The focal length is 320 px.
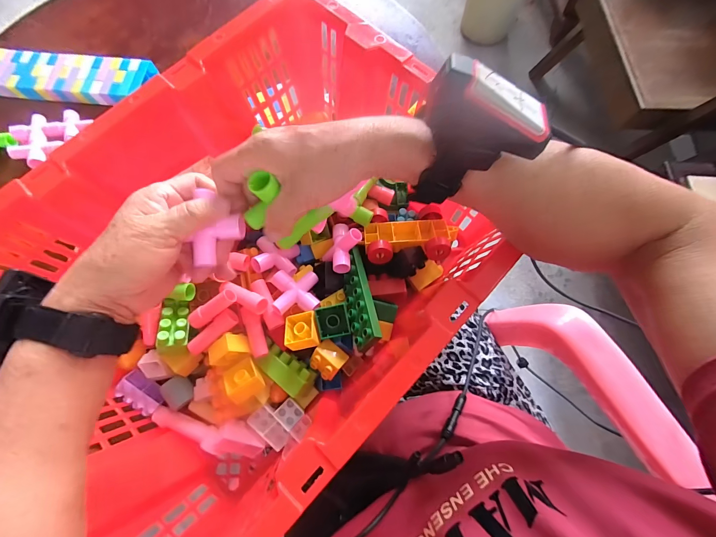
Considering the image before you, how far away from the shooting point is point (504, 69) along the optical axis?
1.130 metres

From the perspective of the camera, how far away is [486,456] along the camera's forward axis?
0.843 feet

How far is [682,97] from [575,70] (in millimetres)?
329

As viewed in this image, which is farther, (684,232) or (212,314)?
(212,314)

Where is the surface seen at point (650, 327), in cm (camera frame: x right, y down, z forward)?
(19.2, 3.9, 21.1)

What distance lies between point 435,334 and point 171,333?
27.0cm

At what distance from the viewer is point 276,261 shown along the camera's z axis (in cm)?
36.8

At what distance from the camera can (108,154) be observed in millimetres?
296

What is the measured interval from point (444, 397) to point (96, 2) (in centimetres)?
83.7

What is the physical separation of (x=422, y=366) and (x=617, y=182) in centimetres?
17.1

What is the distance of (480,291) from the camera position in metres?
0.244

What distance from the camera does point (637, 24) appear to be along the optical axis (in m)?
0.972

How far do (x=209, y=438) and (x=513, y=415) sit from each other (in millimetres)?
348

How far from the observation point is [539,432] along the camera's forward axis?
0.385 meters

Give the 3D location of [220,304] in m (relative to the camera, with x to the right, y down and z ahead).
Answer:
(-0.140, 0.037, 0.328)

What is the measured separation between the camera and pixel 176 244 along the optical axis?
22.7 centimetres

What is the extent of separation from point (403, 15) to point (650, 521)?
0.655 m

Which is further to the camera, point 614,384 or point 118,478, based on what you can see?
point 614,384

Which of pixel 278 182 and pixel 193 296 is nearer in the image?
pixel 278 182

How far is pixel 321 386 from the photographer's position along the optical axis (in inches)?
13.88

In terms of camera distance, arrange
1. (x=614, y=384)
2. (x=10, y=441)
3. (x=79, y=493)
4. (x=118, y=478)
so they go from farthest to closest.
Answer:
(x=614, y=384), (x=118, y=478), (x=79, y=493), (x=10, y=441)

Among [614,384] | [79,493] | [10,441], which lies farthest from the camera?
[614,384]

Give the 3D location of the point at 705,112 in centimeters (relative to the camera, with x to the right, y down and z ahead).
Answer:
(74.5, -33.4, 69.1)
